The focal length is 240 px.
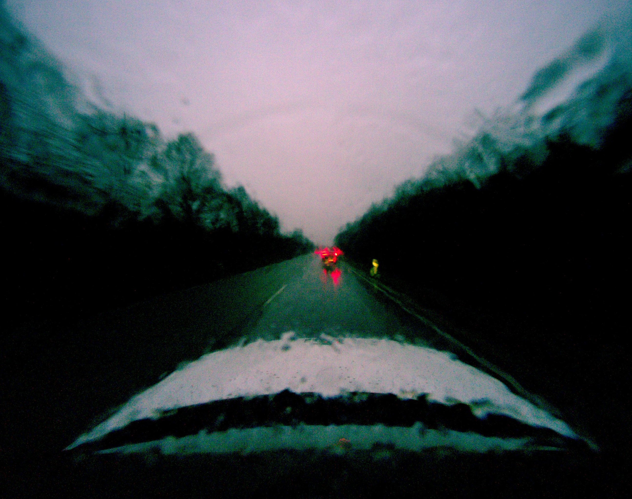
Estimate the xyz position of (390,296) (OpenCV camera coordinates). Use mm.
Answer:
(2231, 1532, 7580)

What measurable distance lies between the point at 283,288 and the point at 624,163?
47.2ft

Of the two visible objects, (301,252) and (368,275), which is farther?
(301,252)

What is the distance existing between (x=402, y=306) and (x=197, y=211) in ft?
76.0

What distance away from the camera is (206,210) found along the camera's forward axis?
22556 millimetres

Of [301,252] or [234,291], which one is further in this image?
[301,252]

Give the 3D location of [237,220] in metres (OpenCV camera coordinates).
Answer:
(-10.85, -3.60, 30.99)

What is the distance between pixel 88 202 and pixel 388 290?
13815 millimetres

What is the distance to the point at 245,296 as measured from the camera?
798 centimetres

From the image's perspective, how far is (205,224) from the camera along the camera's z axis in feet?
70.1

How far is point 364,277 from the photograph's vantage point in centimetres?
1262

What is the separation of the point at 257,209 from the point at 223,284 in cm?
3154

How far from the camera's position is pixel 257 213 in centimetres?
4023

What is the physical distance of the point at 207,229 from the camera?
21.8 meters

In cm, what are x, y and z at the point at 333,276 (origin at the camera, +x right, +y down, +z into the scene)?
(135, 279, 2360)

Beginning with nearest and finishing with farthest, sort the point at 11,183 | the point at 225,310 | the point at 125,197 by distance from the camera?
the point at 225,310
the point at 11,183
the point at 125,197

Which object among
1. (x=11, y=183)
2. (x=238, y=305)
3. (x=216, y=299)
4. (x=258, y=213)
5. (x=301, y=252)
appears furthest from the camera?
(x=301, y=252)

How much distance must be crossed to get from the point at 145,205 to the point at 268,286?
37.2ft

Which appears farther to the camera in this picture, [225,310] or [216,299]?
[216,299]

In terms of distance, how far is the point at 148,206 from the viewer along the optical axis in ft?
51.0

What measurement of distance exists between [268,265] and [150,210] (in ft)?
35.7

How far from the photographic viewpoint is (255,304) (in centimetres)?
666

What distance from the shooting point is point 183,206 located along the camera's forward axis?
2307cm
